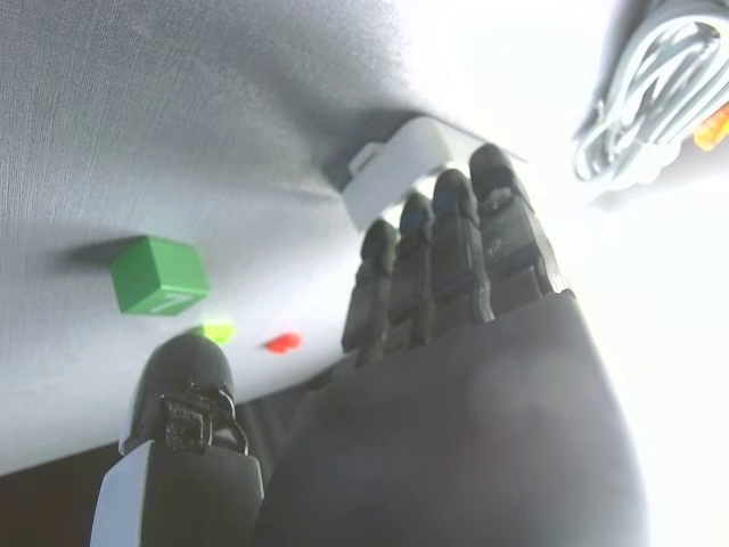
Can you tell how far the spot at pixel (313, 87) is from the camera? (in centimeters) 14.0 cm from the camera.
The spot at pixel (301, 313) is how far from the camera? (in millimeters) The camera is 388 mm from the spot at pixel (301, 313).
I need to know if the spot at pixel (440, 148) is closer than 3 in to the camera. no
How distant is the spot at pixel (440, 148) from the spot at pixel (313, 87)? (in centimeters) Best guess: 6.3 cm.
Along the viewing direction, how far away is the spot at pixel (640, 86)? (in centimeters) 19.7 cm from the camera.
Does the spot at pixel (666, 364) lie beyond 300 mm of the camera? yes
